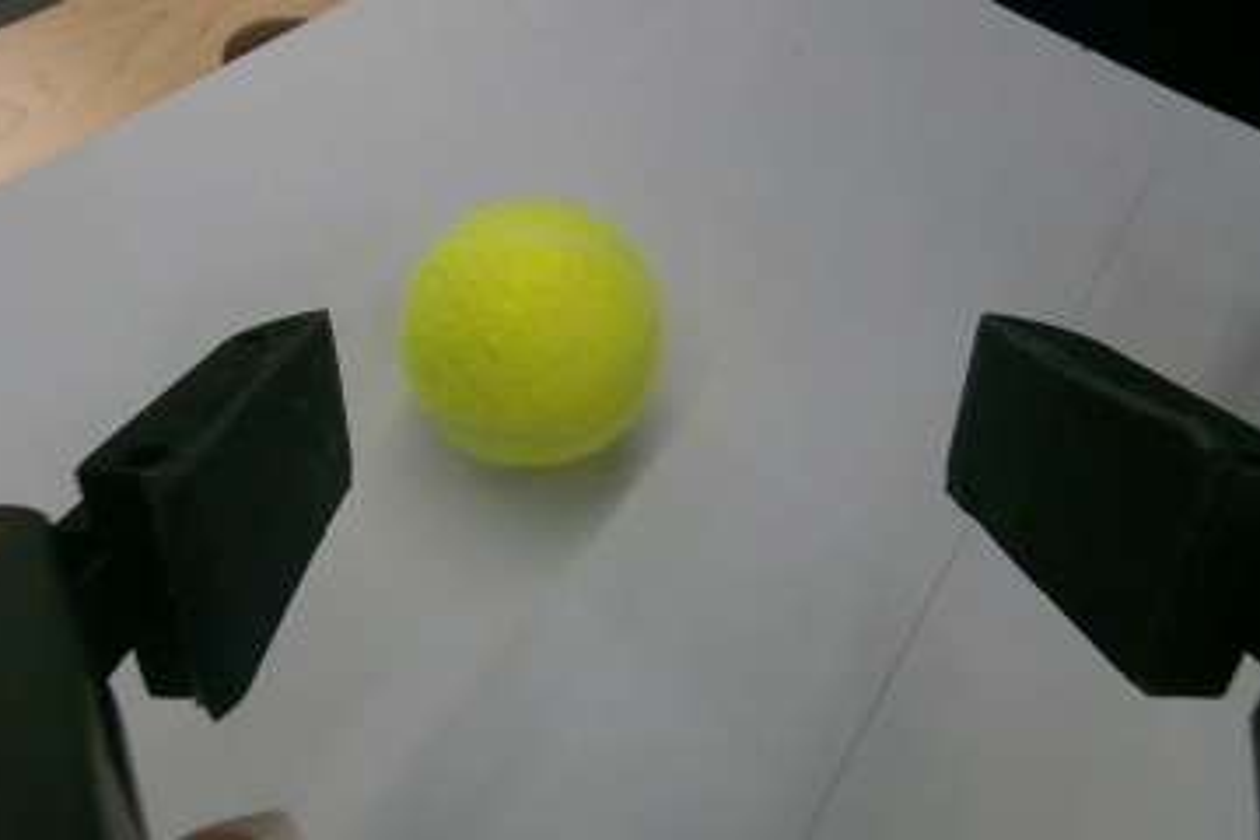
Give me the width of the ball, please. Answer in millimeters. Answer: about 63 millimetres
